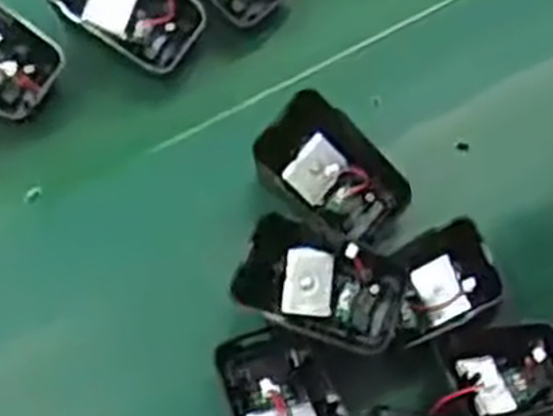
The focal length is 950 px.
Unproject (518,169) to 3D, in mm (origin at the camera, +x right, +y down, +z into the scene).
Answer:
(116, -18, 453)

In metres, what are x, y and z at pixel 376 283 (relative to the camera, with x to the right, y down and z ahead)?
(0.043, 0.032, 0.405)

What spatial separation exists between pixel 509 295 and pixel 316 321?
9.5 centimetres

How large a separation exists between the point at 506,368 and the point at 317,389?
0.085 meters

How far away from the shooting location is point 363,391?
0.406m

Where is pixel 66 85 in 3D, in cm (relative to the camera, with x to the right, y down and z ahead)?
(-10.1, -5.8, 48.0)

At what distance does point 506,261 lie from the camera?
0.439m

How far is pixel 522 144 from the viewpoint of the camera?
45.5cm

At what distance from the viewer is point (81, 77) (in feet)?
1.574

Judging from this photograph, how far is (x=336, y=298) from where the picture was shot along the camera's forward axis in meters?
0.408

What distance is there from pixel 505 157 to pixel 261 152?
0.123 meters

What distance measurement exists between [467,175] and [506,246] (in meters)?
0.040

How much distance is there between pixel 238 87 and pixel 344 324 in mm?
146

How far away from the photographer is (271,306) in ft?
1.317

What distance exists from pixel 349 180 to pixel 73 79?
0.147 m

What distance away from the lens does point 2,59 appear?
1.540 feet

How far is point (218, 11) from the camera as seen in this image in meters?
0.475

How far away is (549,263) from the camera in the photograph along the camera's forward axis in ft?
1.443
